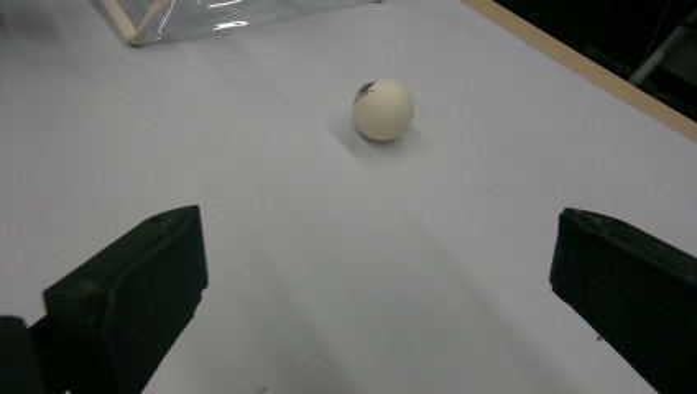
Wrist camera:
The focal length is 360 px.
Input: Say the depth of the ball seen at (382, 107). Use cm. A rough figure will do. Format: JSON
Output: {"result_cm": 22}
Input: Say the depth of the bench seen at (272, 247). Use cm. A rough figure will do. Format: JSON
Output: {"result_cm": 18}
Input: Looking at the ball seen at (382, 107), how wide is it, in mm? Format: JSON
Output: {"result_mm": 37}
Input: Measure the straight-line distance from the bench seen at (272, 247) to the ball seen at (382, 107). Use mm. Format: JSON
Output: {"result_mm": 105}
